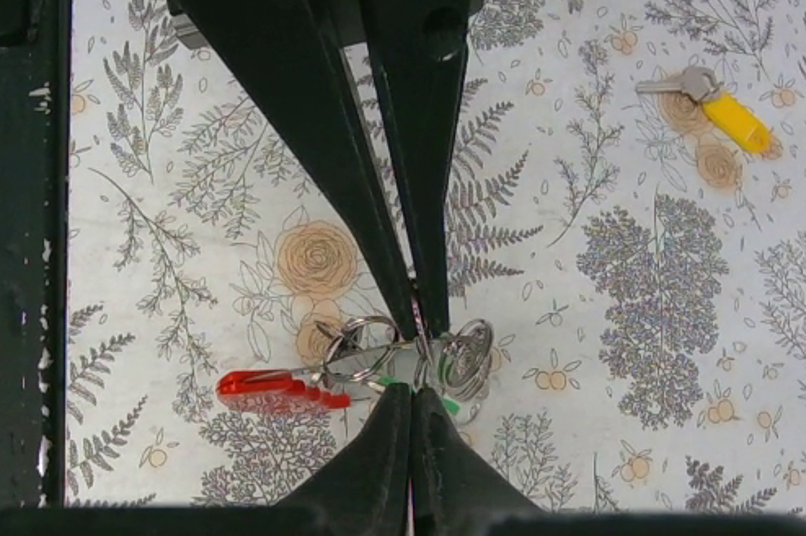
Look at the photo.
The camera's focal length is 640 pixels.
How far do I need to slide sideways to line up with the yellow-capped metal key at x=697, y=80? Reply in plain English.
Looks like 6.5 inches right.

What's the horizontal offset of the yellow key at x=726, y=113 from the tool tip in this view? Reply in plain English.
7.1 inches right or so.

Question for the scene: gripper goes 24 inches ahead in its facing direction — is the yellow key at x=726, y=113 still beyond it? Reply YES or NO.
NO

Looking down the gripper's axis, how far ahead of the tips is the yellow-capped metal key at x=697, y=80? Reply in plain English.
Close to 10.5 inches.

